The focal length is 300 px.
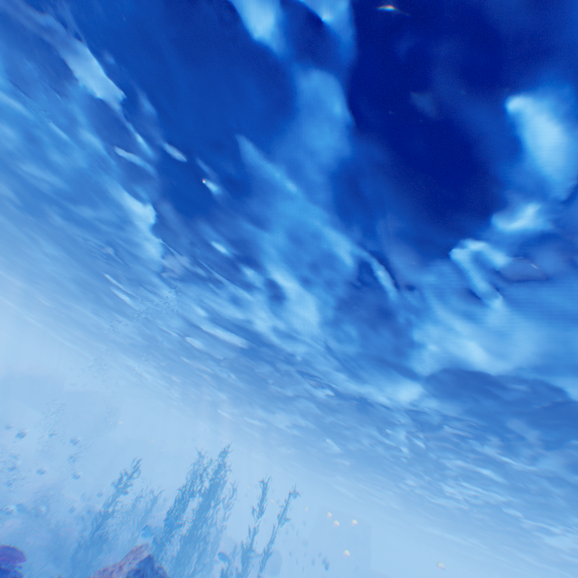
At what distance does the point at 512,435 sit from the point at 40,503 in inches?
1269

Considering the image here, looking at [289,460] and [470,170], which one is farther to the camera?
[289,460]

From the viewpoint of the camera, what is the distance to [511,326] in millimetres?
8218

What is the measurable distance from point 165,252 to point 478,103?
438 inches

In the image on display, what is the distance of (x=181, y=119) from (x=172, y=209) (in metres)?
3.38

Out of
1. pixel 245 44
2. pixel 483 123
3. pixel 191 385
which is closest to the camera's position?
pixel 483 123

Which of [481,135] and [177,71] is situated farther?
[177,71]

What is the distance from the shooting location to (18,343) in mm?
65420

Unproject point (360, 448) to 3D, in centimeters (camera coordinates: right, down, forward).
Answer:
(533, 1196, 2290)

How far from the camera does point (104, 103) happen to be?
309 inches

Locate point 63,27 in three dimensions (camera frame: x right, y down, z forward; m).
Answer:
(-5.05, -5.83, 6.71)

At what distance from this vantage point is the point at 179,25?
18.9 ft

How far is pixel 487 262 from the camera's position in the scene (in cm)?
703

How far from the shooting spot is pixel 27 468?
27.5m

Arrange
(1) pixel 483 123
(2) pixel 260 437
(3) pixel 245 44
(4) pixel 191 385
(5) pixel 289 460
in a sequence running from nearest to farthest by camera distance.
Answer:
(1) pixel 483 123
(3) pixel 245 44
(4) pixel 191 385
(2) pixel 260 437
(5) pixel 289 460

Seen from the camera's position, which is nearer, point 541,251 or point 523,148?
point 523,148

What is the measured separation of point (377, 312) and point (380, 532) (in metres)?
79.8

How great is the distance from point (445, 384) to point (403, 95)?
10.3 m

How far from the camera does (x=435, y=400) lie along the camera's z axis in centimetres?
1286

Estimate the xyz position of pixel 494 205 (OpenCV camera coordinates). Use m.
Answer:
(4.07, -1.65, 6.02)

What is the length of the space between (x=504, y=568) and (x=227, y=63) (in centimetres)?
5751

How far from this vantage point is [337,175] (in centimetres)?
683

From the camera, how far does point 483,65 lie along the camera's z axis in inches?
179
